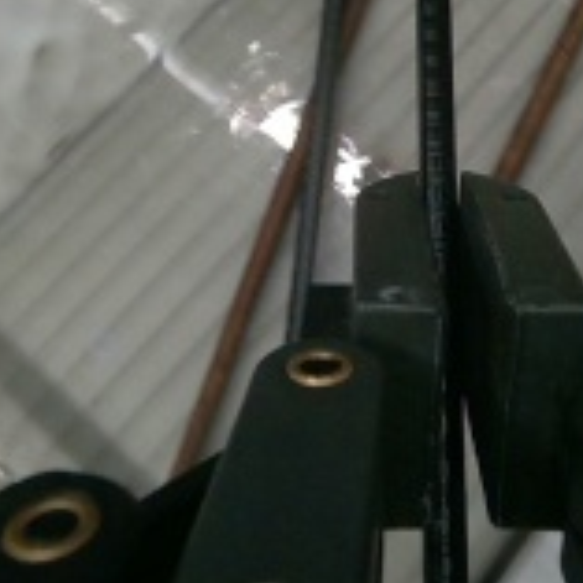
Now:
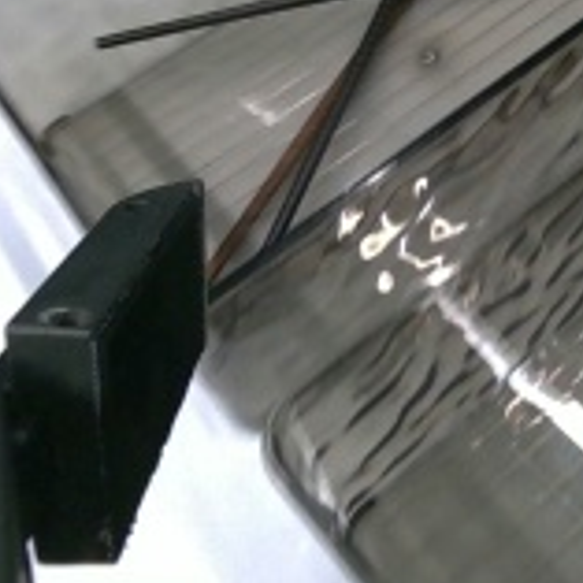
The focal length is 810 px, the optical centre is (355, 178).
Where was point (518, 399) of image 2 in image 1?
out of view
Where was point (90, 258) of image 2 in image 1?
on the gripper
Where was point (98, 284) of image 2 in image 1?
on the gripper
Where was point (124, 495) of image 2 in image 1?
on the gripper
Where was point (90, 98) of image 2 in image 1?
out of view
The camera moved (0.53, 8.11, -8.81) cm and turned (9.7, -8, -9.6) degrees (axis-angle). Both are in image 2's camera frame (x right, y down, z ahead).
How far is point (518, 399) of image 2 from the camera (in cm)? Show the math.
Same point in image 1: out of view, so can't triangulate
Estimated depth ≈ 21.7 cm
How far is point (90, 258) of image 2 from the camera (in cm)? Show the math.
Same point in image 1: it moves with the camera, so can't triangulate
Estimated depth ≈ 8.1 cm
